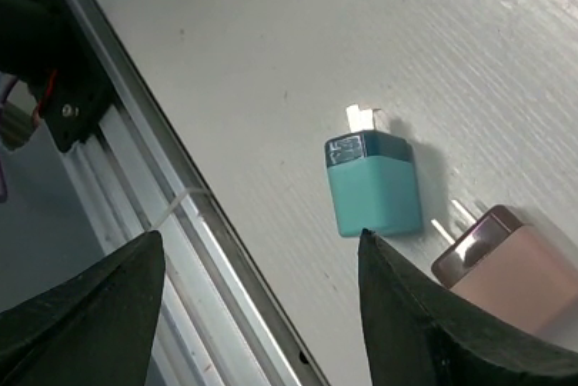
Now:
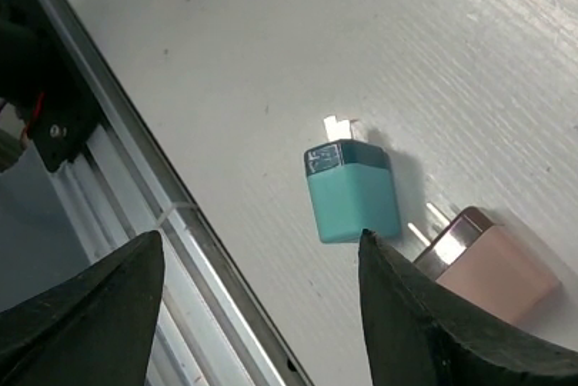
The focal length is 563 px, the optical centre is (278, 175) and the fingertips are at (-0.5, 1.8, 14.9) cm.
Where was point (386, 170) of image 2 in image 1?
[409, 163]
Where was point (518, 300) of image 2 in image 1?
[547, 305]
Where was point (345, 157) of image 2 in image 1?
[368, 149]
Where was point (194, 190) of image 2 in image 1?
[208, 176]
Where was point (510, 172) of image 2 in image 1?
[541, 169]
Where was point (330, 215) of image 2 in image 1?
[350, 208]
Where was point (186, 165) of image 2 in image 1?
[200, 149]
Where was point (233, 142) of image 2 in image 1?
[249, 128]
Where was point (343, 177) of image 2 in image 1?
[365, 170]
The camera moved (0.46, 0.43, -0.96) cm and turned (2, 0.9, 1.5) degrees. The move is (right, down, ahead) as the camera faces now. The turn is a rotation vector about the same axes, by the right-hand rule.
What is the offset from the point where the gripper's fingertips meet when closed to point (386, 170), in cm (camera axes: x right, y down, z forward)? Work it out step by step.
In image 1: (409, 163)
Lens distortion: small
Without the rotation = (409, 163) rotated by (-2, -0.9, -1.5) degrees = (400, 179)
Disparity in x = 400 - 386 = 14 px
Pixels from centre = 400 - 278 = 122 px
Depth = (focal length * move right - pixels from centre * move ahead) / disparity = (563 * 0.46 - 122 * (-0.96)) / 14 = (258.98 - (-117.12)) / 14 = 376.1 / 14 = 26.9 cm
Right of the camera = (x - centre x) * depth / focal length = (386 - 278) * 26.9 / 563 = 5.2 cm
Down from the camera = (y - centre y) * depth / focal length = (170 - 175) * 26.9 / 563 = -0.2 cm
Offset = (right, down, depth) - fingertips = (5.2, -0.2, 26.9) - (-0.5, 1.8, 14.9) = (5.7, -2.0, 12.0) cm
Between the fingers? no
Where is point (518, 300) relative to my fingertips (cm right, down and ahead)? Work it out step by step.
In image 1: (547, 305)
Lens distortion: small
Without the rotation = (547, 305) rotated by (-2, -0.9, -1.5) degrees = (542, 318)
Disparity in x = 542 - 518 = 24 px
Pixels from centre = 542 - 278 = 264 px
Depth = (focal length * move right - pixels from centre * move ahead) / disparity = (563 * 0.46 - 264 * (-0.96)) / 24 = (258.98 - (-253.44)) / 24 = 512.42 / 24 = 21.4 cm
Right of the camera = (x - centre x) * depth / focal length = (518 - 278) * 21.4 / 563 = 9.1 cm
Down from the camera = (y - centre y) * depth / focal length = (300 - 175) * 21.4 / 563 = 4.8 cm
Offset = (right, down, depth) - fingertips = (9.1, 4.8, 21.4) - (-0.5, 1.8, 14.9) = (9.6, 3.0, 6.5) cm
Between the fingers? no
